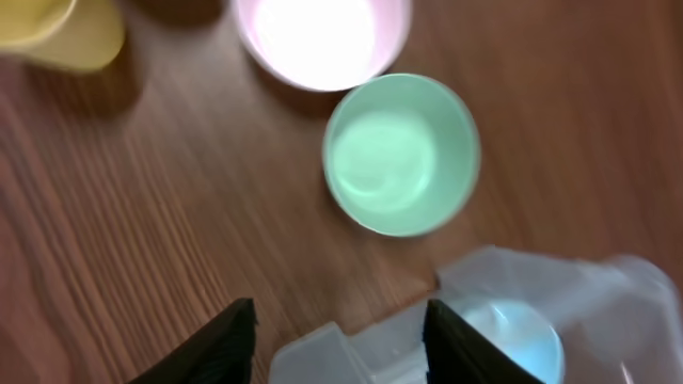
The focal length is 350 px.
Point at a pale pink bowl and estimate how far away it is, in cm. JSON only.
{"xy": [326, 43], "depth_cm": 28.1}
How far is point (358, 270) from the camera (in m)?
0.303
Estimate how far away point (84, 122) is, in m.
0.250
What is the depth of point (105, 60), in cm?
24.3
